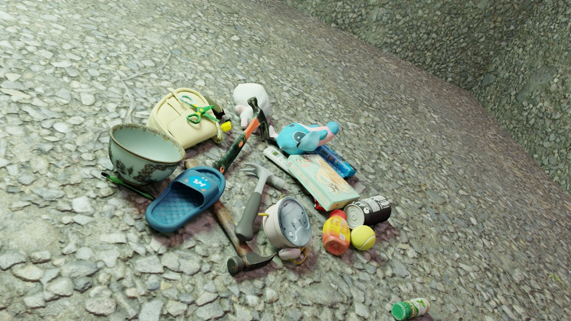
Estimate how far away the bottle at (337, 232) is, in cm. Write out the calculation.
Opposite edges: (336, 209), (336, 255)
Real span ≈ 12.1 cm
Span in the image = 255 - 209 = 46 px
Focal length ≈ 410 px
Distance from the camera = focal length * real span / span in the image = 410 * 12.1 / 46 = 107.8 cm
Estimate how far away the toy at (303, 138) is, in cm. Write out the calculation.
Opposite edges: (269, 135), (338, 131)
Real span ≈ 21.4 cm
Span in the image = sqrt((338 - 269)^2 + (135 - 131)^2) = 69 px
Distance from the camera = focal length * real span / span in the image = 410 * 21.4 / 69 = 127.2 cm
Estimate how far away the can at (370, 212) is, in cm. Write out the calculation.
Opposite edges: (346, 218), (390, 206)
Real span ≈ 13.0 cm
Span in the image = sqrt((390 - 346)^2 + (218 - 206)^2) = 46 px
Distance from the camera = focal length * real span / span in the image = 410 * 13.0 / 46 = 115.9 cm
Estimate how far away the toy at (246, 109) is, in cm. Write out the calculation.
Opposite edges: (244, 83), (244, 128)
Real span ≈ 14.8 cm
Span in the image = 128 - 83 = 45 px
Distance from the camera = focal length * real span / span in the image = 410 * 14.8 / 45 = 134.8 cm
